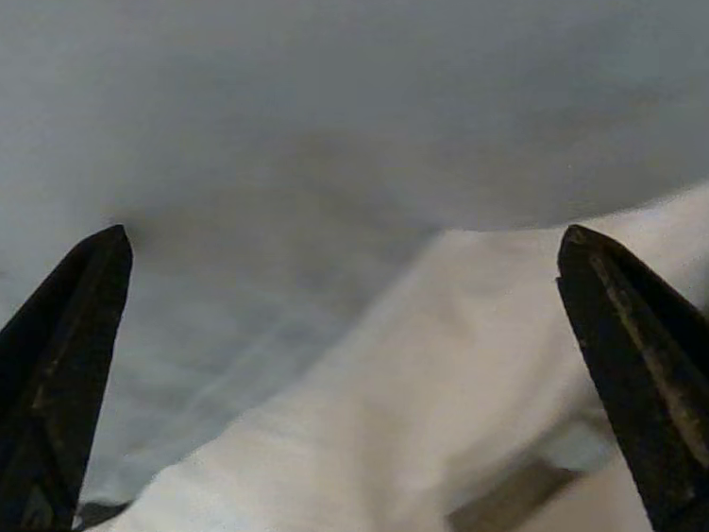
Prompt: The point at 559,404 is how far from the camera? Tell me briefly.
Response: 0.287 m from the camera.

Prompt: The point at 404,476 is how far from the camera? Tell me briefly.
Response: 0.274 m from the camera.

Prompt: The point at 626,185 is how far from the camera? Tell me briefly.
Response: 0.242 m from the camera.

Prompt: The point at 539,330 is how far from the camera? Tell me briefly.
Response: 0.253 m from the camera.

Prompt: The point at 677,241 is how far from the camera? Tell me briefly.
Response: 0.271 m from the camera.

